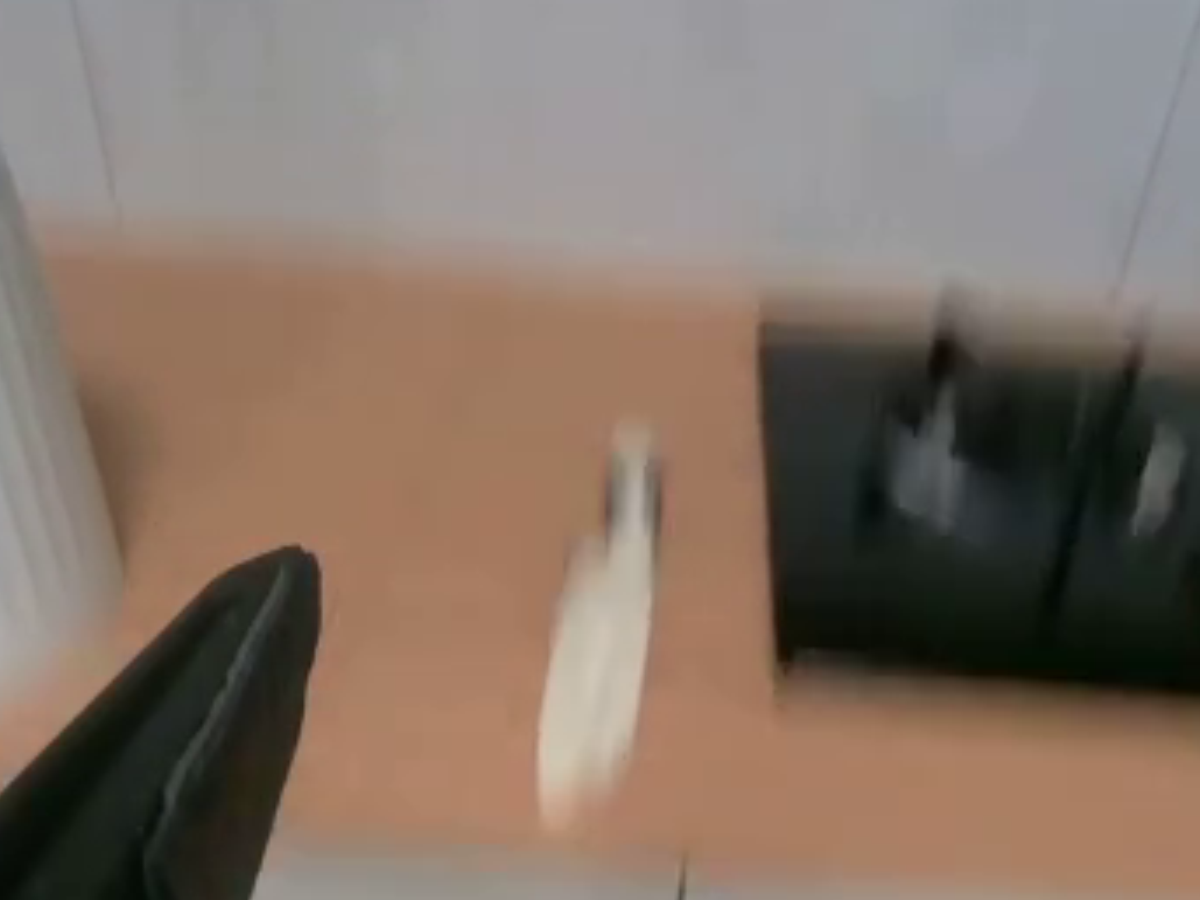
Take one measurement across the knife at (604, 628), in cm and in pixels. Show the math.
True size ≈ 4.4 cm
Opposite edges: (552, 621), (649, 635)
Apparent size = √((649 − 552)² + (635 − 621)²) = 98 px
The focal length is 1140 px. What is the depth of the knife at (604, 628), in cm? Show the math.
Depth = focal length × true size ÷ apparent size = 1140 × 4.4 ÷ 98 = 51.2 cm
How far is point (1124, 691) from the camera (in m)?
0.515
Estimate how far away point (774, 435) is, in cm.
68.1
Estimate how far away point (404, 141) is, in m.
0.842
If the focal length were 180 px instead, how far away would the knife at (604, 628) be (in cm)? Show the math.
Depth = focal length × true size ÷ apparent size = 180 × 4.4 ÷ 98 = 8.1 cm
